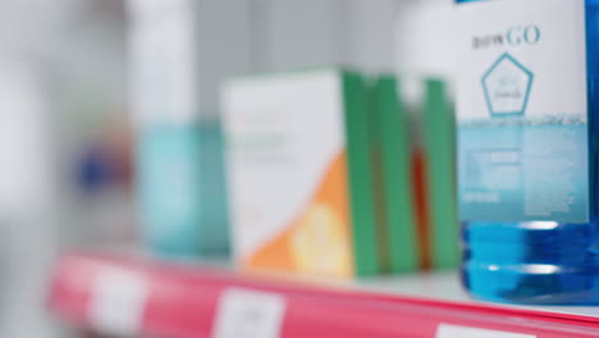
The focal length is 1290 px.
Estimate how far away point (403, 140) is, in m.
0.739
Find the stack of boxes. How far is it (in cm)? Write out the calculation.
Position in the image: (337, 174)
Edge pixels: (224, 131), (455, 215)
Apparent size = √((455 − 224)² + (215 − 131)²) = 246 px
Real size ≈ 14.0 cm
Depth = focal length × real size ÷ apparent size = 1290 × 14.0 ÷ 246 = 73.4 cm
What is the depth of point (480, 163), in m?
0.607
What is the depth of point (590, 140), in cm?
57.6
